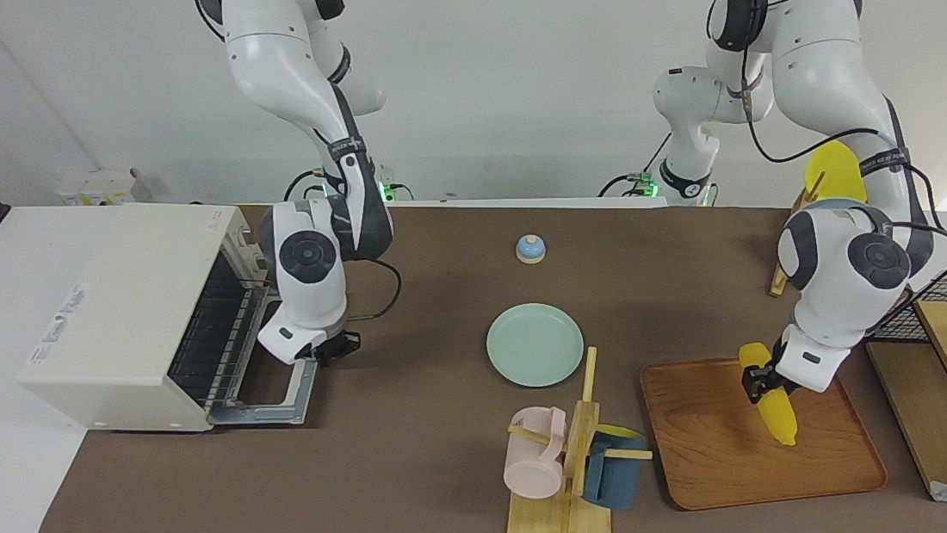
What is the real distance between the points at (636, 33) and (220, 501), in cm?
155.7
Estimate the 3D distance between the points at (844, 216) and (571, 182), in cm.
139.2
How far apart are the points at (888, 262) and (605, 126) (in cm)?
134.1
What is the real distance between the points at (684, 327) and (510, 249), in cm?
40.4
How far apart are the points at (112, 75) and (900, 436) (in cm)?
219.4
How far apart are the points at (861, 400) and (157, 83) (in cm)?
202.7
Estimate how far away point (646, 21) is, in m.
1.513
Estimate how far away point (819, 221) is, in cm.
68.1
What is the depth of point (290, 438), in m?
0.907
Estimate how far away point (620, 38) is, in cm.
155.5
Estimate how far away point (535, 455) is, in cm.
68.1
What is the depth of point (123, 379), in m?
0.746
